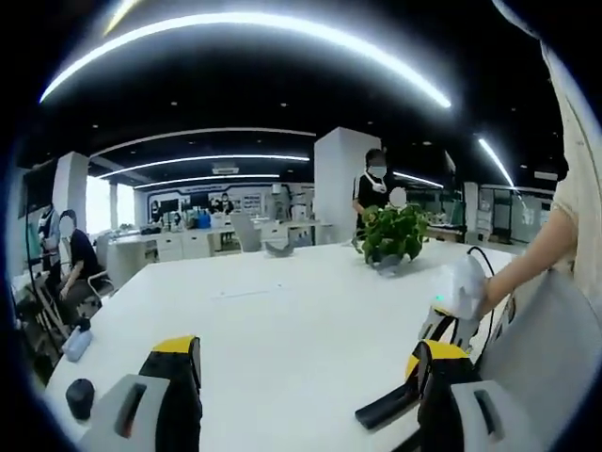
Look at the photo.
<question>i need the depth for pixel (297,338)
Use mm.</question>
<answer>377 mm</answer>
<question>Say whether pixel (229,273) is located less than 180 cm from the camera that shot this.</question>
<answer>yep</answer>
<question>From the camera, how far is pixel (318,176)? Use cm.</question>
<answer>345 cm</answer>
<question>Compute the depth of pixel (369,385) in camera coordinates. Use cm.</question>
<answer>24 cm</answer>
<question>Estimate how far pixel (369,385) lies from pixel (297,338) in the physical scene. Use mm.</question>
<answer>182 mm</answer>
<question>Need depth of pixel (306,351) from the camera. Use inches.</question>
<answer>13 in</answer>
